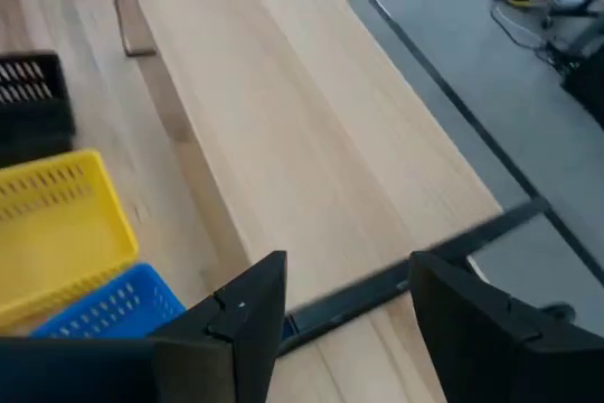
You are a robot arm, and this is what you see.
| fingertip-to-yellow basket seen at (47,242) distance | 327 mm |
